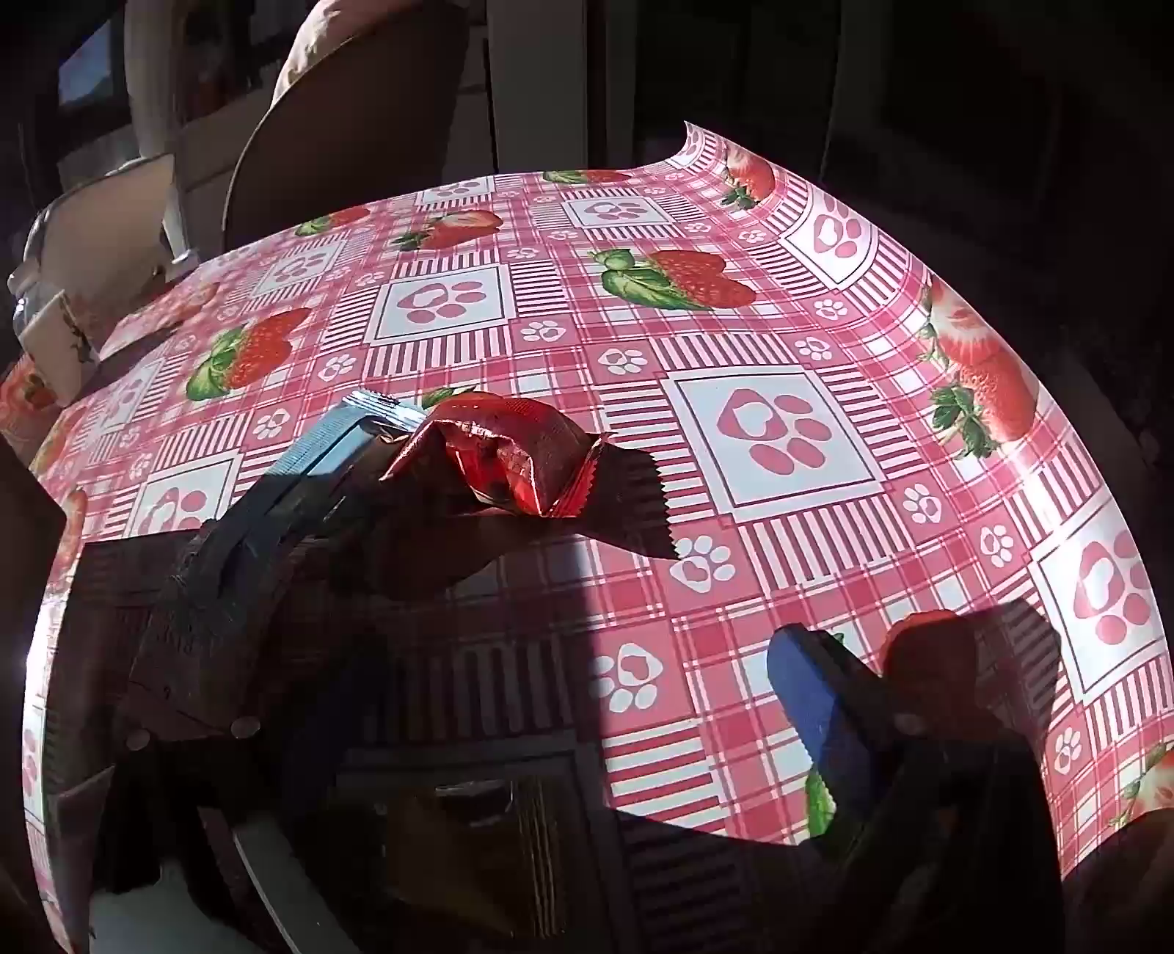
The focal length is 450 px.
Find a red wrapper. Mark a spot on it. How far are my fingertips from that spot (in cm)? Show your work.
Where the fingertips would meet: at (574, 617), depth: about 13.1 cm
Red wrapper: at (519, 455), depth: about 11.8 cm
Forward = object depth - fingertip depth = 11.8 - 13.1 = -1.3 cm
Right of the fingertips: about -1.4 cm
Down from the fingertips: about -4.6 cm
Distance = sqrt(forward^2 + right^2 + down^2) = sqrt((-1.3)^2 + (-1.4)^2 + (-4.6)^2) = 5.0 cm
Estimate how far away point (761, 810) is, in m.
0.09
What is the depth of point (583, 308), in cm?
20.5
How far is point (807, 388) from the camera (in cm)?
17.2
